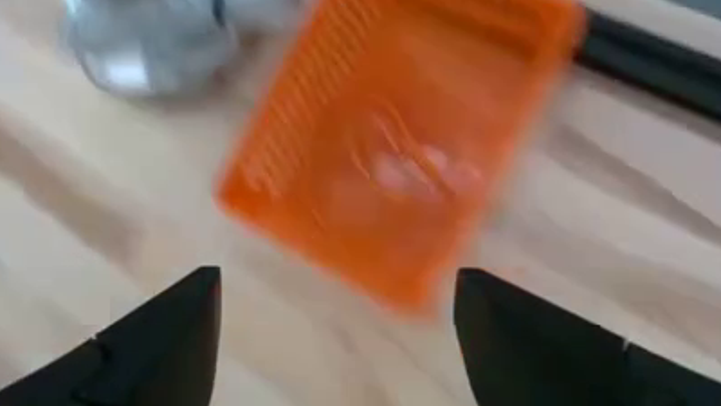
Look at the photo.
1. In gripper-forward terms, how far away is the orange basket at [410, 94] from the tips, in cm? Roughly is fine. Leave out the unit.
22
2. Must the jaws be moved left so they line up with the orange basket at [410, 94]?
No
